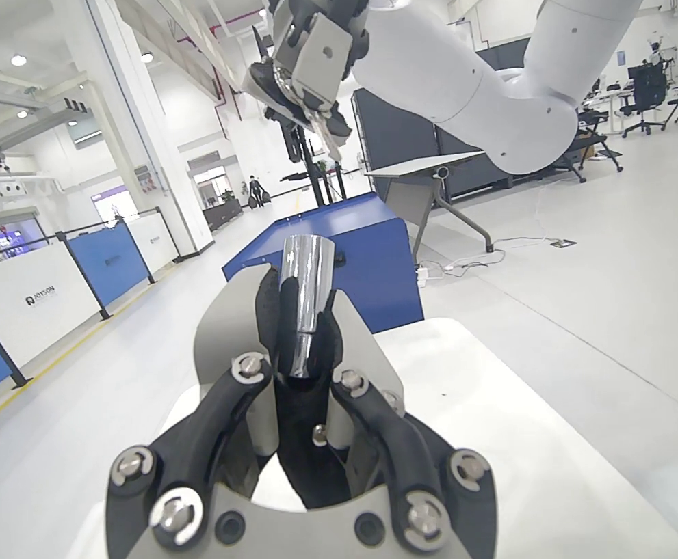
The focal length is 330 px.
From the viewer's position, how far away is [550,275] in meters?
2.049

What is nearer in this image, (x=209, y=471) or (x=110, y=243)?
(x=209, y=471)

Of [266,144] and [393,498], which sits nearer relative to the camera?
[393,498]

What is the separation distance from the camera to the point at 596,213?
2.771 meters

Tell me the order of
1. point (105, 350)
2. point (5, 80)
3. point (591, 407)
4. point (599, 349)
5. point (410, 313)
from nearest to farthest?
point (410, 313) < point (591, 407) < point (599, 349) < point (105, 350) < point (5, 80)

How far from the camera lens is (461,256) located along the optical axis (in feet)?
8.846

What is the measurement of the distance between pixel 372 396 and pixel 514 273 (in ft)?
7.869

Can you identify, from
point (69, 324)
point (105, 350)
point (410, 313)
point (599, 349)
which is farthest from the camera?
point (69, 324)

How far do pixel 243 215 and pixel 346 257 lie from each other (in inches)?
288.97

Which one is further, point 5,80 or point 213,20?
point 213,20

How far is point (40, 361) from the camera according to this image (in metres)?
2.864

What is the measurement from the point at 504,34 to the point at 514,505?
810.1 centimetres

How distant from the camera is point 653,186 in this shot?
9.883 ft

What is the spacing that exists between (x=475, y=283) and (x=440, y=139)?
2.586 meters

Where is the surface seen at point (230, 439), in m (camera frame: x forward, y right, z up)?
(0.074, -0.026, -0.038)

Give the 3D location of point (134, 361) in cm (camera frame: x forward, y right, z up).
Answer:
(236.5, -160.2, -64.3)

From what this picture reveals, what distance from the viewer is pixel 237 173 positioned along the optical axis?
7.161m

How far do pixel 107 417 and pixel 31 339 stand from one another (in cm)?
197.4

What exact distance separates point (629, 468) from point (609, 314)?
34.37 inches

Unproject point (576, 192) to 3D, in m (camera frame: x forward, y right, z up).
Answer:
(3.459, 2.364, 0.869)

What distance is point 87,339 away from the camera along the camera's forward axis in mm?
3249

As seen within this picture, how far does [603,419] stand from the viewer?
3.507 feet

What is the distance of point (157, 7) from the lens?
5260mm
